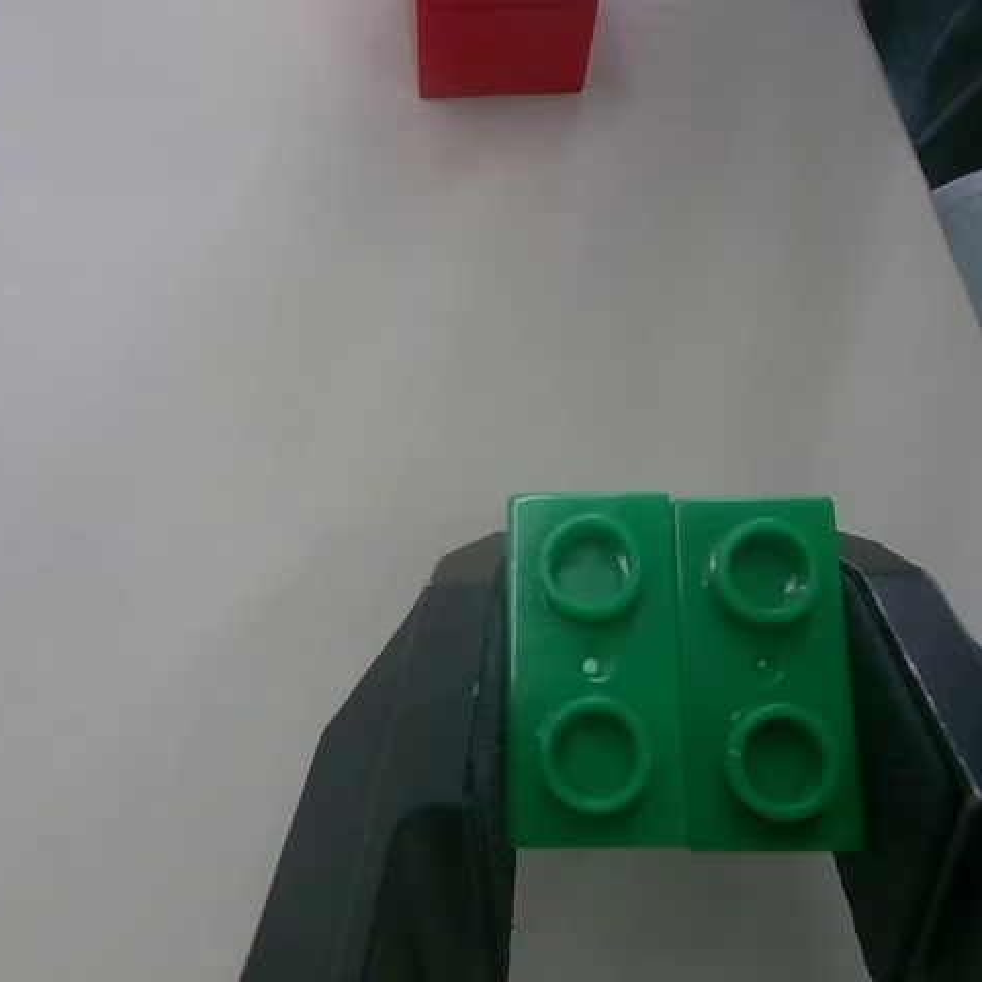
How wide do my fingers need to spread to hold the small green studded plastic brick at column 594, row 766? Use cm. Leave out the unit.
Answer: 1.6
Figure out the length of the small green studded plastic brick at column 594, row 766. Use cm. Leave out the unit.
Answer: 3.2
From the camera, how far is the red cube at column 500, row 46? Use cm. Leave out the unit.
Answer: 13.7
distance camera the small green studded plastic brick at column 594, row 766
Use cm. Leave out the unit.
Answer: 7.3
